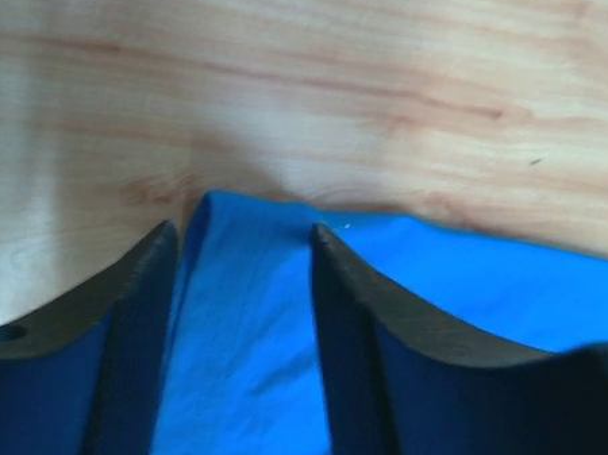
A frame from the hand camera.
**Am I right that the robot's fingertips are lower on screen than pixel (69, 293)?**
No.

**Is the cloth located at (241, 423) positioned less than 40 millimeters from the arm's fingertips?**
No.

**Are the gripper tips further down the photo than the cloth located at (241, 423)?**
No.

